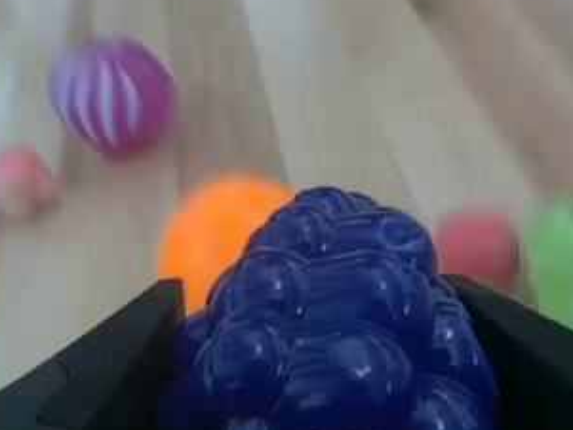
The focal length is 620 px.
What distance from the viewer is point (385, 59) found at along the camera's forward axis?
301 mm

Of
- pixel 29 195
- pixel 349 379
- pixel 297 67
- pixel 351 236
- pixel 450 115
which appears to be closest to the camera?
pixel 349 379

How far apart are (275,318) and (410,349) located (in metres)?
0.017

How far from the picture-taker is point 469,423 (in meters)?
0.073

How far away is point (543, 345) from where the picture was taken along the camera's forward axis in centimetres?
7.9

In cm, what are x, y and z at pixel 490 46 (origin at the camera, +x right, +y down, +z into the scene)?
(9.7, -8.1, 29.8)

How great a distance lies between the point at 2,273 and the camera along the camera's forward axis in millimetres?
234

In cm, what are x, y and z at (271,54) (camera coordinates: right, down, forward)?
(-0.8, -8.3, 31.7)

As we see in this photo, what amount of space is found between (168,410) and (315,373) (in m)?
0.023

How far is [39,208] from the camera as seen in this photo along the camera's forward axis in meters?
0.256

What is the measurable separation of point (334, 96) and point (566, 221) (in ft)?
0.431

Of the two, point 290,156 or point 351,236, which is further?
point 290,156

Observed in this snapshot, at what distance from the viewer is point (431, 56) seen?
0.299 metres

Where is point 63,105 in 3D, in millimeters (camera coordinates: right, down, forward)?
(-92, -45, 248)

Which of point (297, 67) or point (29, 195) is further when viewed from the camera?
point (297, 67)

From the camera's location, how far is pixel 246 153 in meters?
0.266

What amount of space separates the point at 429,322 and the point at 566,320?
99 millimetres

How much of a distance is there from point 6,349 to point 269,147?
0.130m

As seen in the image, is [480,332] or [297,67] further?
[297,67]

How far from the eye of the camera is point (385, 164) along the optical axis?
9.89 inches

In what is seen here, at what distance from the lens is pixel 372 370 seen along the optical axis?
0.068 m

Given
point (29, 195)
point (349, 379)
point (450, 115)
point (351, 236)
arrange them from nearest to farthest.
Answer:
point (349, 379), point (351, 236), point (29, 195), point (450, 115)

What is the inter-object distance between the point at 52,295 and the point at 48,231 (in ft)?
0.112
